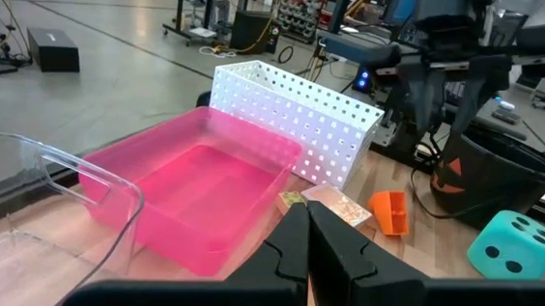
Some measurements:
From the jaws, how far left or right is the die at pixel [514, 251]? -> Should be 29.7 centimetres right.
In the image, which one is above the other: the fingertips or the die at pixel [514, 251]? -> The fingertips appear above the die at pixel [514, 251] in the image.
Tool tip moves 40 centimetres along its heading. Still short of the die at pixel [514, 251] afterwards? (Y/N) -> N.
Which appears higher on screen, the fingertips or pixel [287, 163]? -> Pixel [287, 163] is higher in the image.
